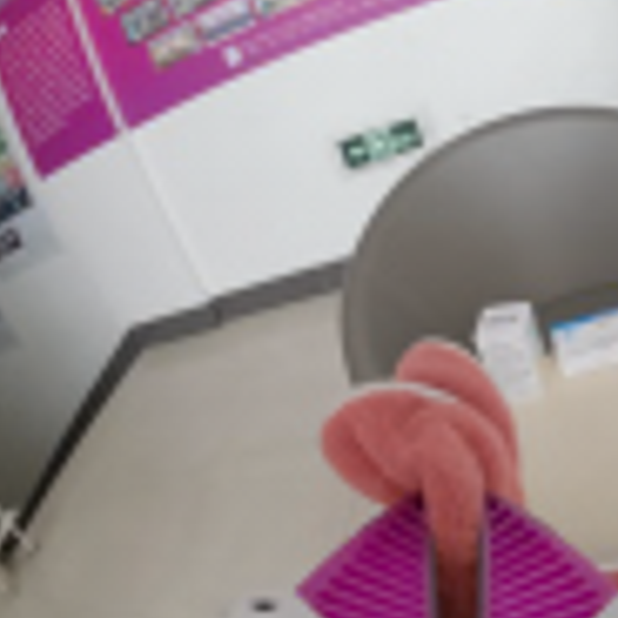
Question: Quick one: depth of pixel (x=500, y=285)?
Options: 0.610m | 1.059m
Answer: 1.059m

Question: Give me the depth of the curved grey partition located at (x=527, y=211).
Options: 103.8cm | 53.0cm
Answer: 103.8cm

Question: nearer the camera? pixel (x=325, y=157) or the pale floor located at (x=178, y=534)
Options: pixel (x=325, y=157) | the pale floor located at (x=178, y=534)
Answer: the pale floor located at (x=178, y=534)

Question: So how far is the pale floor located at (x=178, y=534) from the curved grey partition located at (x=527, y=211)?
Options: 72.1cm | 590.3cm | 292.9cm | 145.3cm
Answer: 145.3cm

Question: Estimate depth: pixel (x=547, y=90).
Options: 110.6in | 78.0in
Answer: 78.0in

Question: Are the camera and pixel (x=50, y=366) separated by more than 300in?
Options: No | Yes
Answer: No

